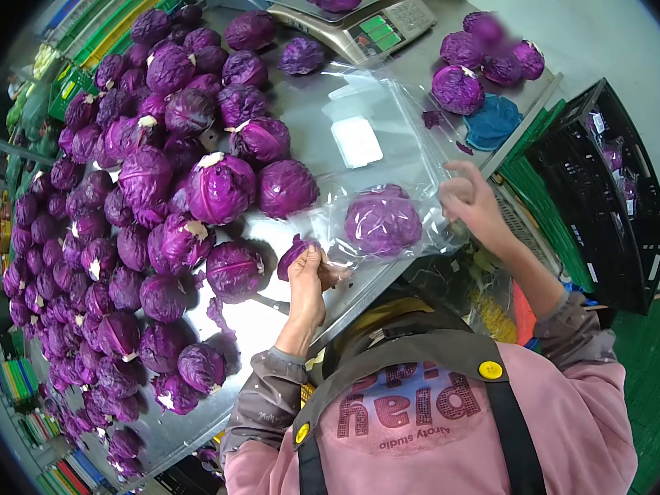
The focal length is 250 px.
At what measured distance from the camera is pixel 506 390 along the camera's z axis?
0.153 m

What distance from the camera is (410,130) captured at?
1.511 ft

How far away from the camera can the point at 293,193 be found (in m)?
0.379

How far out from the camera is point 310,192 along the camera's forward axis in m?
0.396

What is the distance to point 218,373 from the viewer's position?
16.56 inches

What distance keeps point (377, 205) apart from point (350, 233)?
0.061 metres

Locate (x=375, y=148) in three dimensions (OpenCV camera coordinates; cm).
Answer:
(8.5, -19.1, 45.5)

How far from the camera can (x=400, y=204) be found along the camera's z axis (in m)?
0.348

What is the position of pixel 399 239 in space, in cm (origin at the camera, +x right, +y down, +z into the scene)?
(10.1, -1.1, 35.7)

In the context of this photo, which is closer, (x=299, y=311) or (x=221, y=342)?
(x=299, y=311)

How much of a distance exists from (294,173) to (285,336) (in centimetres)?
24.0

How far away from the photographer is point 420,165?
45.9 centimetres

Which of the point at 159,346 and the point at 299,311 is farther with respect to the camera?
the point at 159,346

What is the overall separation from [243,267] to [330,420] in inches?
10.73

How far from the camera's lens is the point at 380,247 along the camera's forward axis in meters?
0.359

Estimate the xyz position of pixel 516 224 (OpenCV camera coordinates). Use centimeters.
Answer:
(68.7, -9.1, 75.1)

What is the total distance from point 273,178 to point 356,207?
136mm

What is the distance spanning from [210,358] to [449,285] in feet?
3.811

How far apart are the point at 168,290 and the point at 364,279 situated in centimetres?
38.6

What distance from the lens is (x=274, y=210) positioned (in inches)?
15.47
